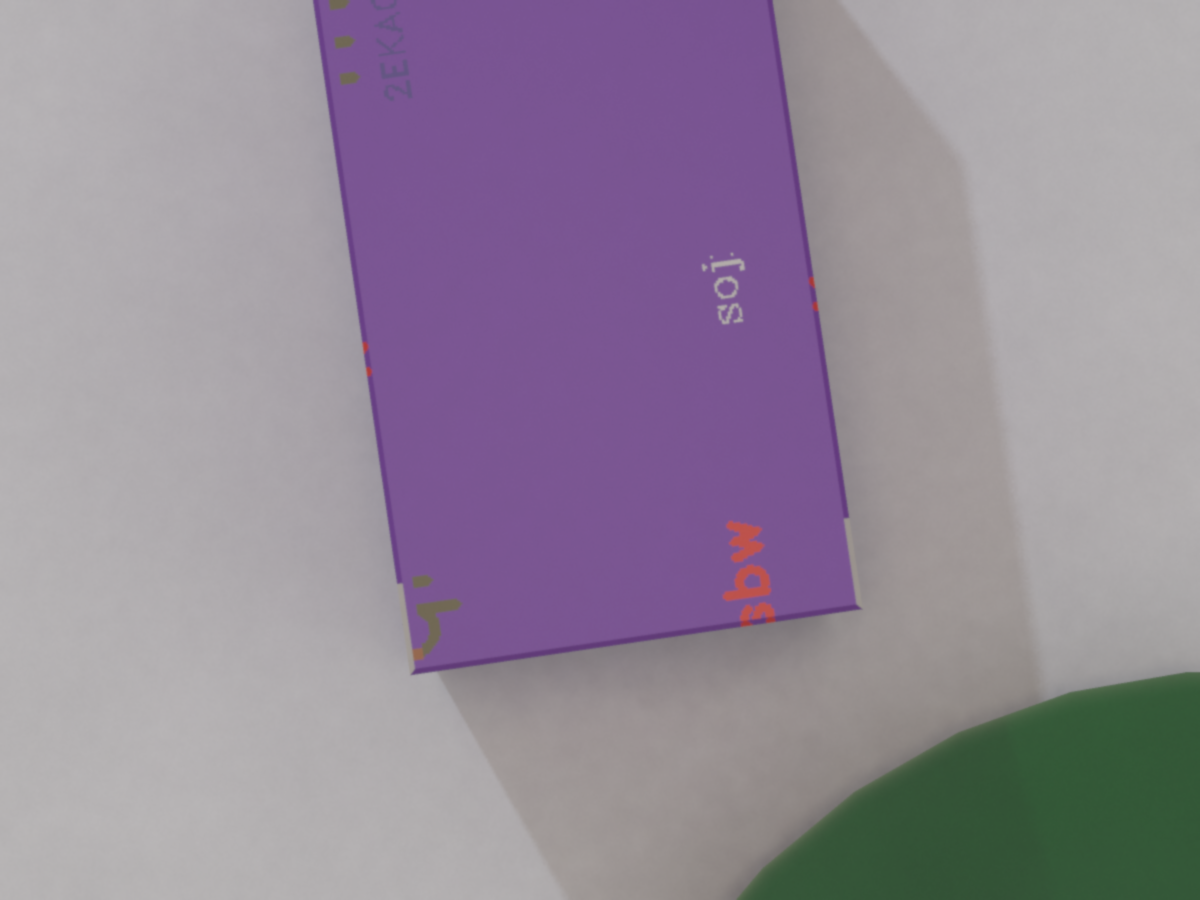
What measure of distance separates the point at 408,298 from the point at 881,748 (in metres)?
0.124

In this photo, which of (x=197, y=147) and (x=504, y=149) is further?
(x=197, y=147)

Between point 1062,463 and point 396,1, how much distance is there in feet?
0.462

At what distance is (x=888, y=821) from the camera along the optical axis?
2.088 feet

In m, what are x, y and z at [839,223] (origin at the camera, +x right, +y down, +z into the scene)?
(0.037, -0.035, 0.659)

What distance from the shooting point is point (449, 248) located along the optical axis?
0.578 meters

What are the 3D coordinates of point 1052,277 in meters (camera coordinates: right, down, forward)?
(0.070, -0.027, 0.658)

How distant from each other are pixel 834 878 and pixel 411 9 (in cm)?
14.9

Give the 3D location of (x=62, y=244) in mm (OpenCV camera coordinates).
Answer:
(-83, -32, 659)

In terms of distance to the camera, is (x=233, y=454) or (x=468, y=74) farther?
(x=233, y=454)

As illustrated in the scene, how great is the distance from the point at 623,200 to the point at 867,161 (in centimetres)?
9.0

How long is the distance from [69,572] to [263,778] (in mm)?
44

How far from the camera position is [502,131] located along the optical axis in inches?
22.77

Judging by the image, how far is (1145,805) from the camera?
0.642 metres

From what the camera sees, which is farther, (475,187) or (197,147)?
(197,147)

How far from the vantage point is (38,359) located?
2.159 ft

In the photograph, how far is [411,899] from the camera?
25.79 inches

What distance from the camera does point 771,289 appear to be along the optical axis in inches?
22.74

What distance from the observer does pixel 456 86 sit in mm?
579

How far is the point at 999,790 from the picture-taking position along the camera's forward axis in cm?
63.8

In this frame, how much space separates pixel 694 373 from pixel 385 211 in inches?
1.86
